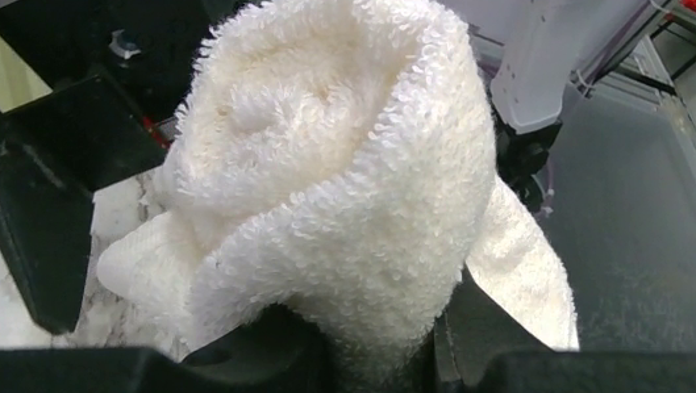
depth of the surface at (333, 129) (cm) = 9.2
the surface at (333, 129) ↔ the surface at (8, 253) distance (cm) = 17.5
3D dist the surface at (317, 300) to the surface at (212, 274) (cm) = 1.9
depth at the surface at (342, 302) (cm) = 9.0
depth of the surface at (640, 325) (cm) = 66.2
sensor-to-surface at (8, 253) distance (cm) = 21.8
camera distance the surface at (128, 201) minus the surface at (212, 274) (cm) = 42.0
